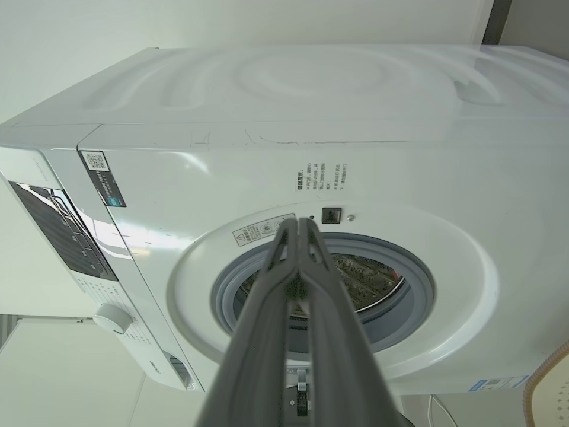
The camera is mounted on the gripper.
> Camera-to-pixel column 92, row 185 range? Give it in millimeters.
295mm.
> What is the distance between the camera and pixel column 263, row 41? Give it in millimeters.
760mm.
> How far back from the lens is pixel column 375, row 135? Give it in millimeters.
279mm.
> How far does pixel column 166, row 298 sit from pixel column 559, row 267? Give it in millimeters.
538mm.
> What distance separates pixel column 559, row 267 from the camera? Give it in millimeters.
368mm.
> how far behind pixel column 200, row 169, depth-wise, is pixel column 166, row 298? Give it in millimeters.
129mm.
> Pixel column 406, row 236 — depth? Give it in millimeters.
350mm.
